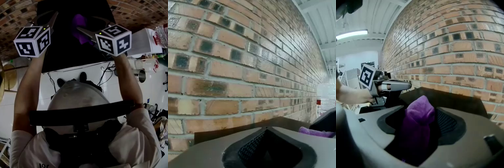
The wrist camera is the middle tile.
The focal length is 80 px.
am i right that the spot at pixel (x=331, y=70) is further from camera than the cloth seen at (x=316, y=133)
Yes.
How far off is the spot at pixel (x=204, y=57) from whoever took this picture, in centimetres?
Roughly 22.3cm.
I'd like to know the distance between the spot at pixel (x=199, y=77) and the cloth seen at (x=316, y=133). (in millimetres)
Roughly 317mm.
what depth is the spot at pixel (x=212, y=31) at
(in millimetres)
Roughly 231mm.
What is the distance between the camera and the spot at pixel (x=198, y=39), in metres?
Roughly 0.209m.
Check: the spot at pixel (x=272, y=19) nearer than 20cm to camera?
No.
